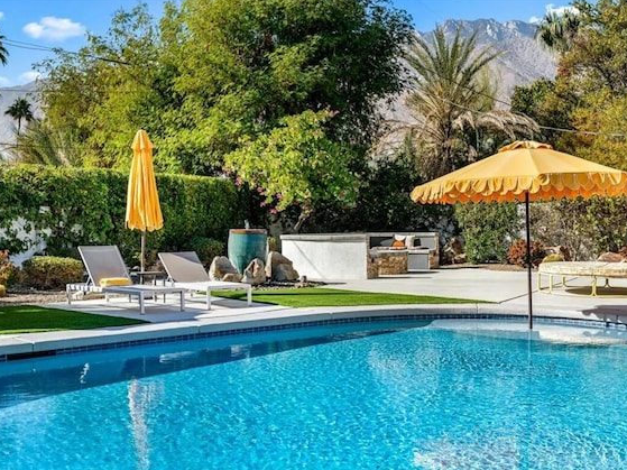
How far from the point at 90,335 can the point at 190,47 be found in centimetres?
1602

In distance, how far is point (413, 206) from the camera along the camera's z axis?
2407 centimetres

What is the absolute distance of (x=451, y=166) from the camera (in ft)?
88.1

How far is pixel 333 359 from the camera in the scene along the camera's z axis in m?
8.88

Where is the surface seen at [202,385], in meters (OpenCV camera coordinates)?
(-1.22, 1.65, 7.66)

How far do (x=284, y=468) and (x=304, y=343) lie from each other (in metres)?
4.77

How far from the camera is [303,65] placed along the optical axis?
22.5 m

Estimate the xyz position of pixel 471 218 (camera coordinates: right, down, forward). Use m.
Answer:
(4.86, -0.52, 21.43)

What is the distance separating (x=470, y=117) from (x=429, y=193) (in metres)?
17.4

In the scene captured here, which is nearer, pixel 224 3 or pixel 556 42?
pixel 224 3

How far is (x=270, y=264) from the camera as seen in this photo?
643 inches

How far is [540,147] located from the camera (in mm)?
10564

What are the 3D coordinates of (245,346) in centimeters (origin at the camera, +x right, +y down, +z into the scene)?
(-95, 154, 971)

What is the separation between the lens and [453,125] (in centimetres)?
2718

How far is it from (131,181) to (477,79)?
24.4 meters

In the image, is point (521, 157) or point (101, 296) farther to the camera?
point (101, 296)

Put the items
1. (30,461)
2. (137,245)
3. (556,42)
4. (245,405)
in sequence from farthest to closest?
(556,42) → (137,245) → (245,405) → (30,461)

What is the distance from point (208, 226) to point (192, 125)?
4364mm

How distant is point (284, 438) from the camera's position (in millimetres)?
5836

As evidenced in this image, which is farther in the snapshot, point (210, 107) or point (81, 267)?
point (210, 107)

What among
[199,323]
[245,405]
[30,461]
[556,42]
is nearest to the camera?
[30,461]

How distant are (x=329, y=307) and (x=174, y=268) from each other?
2.99 m

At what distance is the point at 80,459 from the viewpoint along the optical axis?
17.4 ft
